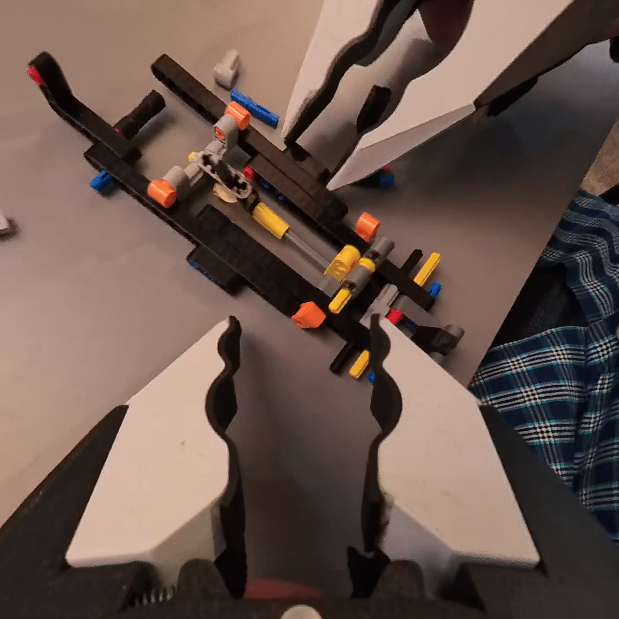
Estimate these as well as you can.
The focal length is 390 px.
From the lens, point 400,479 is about 2.8 inches away.
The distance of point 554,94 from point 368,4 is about 6.7 inches.
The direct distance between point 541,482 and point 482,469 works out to 0.4 inches.
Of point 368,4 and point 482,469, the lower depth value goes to point 482,469.
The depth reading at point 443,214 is 8.3 inches.
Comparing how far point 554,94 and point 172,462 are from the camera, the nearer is point 172,462.
